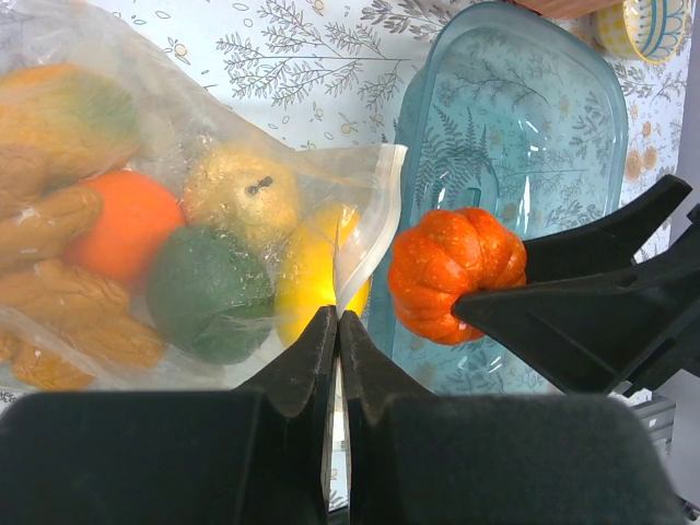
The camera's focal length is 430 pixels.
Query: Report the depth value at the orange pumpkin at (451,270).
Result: 22 cm
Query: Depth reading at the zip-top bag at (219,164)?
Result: 26 cm
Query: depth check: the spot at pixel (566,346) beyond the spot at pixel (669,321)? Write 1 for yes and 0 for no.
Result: 1
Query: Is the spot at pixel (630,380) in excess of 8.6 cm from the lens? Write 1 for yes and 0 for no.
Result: 1
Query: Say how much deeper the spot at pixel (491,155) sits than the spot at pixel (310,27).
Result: 10 cm
